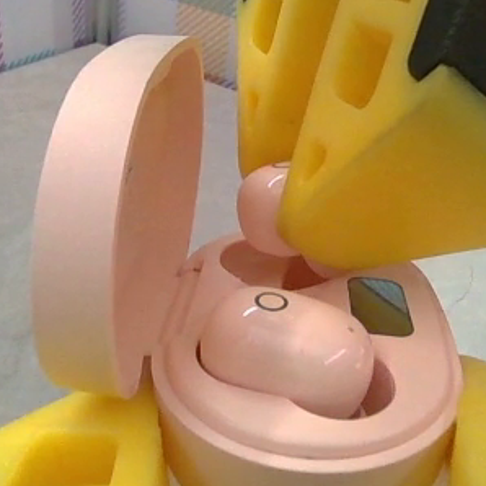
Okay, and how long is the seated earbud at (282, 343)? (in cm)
2.0 centimeters.
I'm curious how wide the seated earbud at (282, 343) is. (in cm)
1.2 centimeters.
